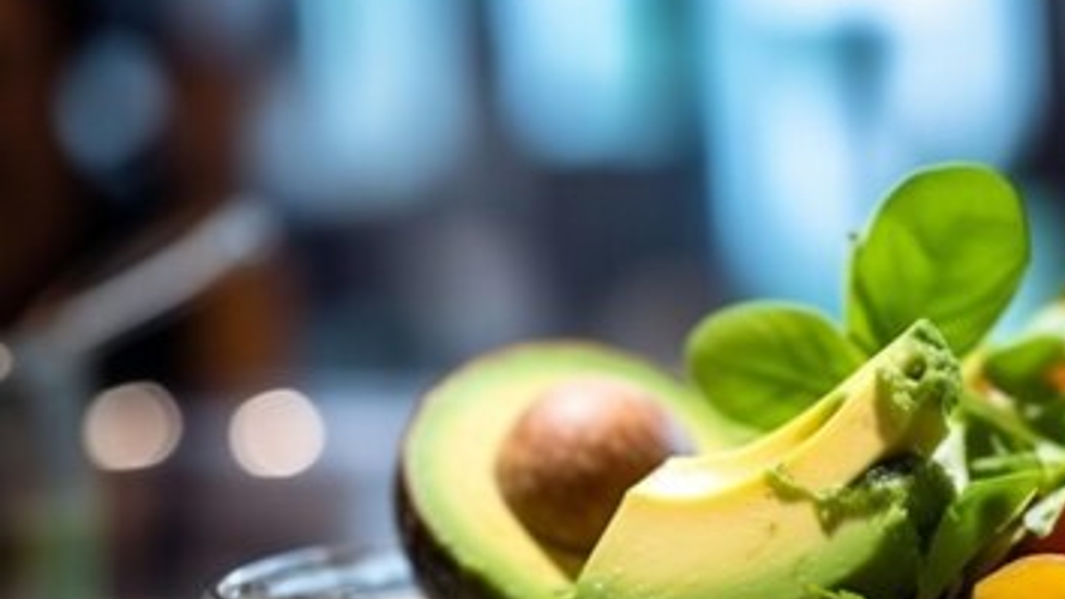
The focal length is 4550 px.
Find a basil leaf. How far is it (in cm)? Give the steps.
Pixel: (940, 257)
Endpoints: (852, 338), (1015, 188)
Apparent span = sqrt((1015 - 852)**2 + (338 - 188)**2) = 222 px
Real span ~ 4.6 cm
Depth = focal length * real span / apparent span = 4550 * 4.6 / 222 = 94.3 cm
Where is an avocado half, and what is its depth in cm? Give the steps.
Pixel: (467, 486)
Endpoints: (419, 579), (609, 347)
Apparent span = sqrt((609 - 419)**2 + (579 - 347)**2) = 300 px
Real span ~ 6.6 cm
Depth = focal length * real span / apparent span = 4550 * 6.6 / 300 = 100.1 cm
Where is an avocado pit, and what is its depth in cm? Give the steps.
Pixel: (582, 456)
Endpoints: (515, 516), (651, 395)
Apparent span = sqrt((651 - 515)**2 + (516 - 395)**2) = 182 px
Real span ~ 3.9 cm
Depth = focal length * real span / apparent span = 4550 * 3.9 / 182 = 97.5 cm
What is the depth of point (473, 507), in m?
0.99
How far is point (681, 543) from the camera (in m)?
0.90
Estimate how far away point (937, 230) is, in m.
0.95
